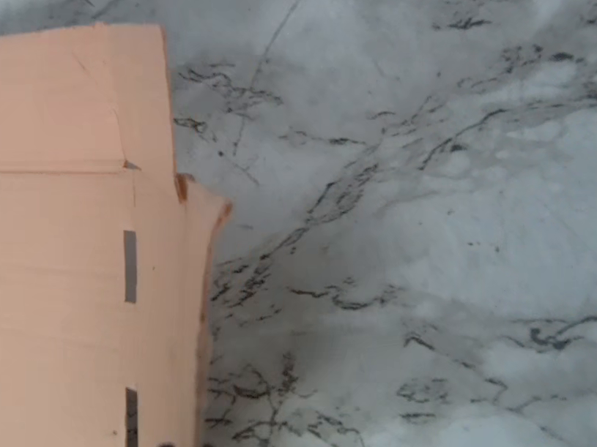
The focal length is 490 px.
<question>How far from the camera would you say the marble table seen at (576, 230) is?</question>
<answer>Looks like 0.162 m.</answer>
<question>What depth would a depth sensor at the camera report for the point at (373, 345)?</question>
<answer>0.162 m.</answer>
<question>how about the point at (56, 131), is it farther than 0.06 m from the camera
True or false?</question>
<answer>True.</answer>
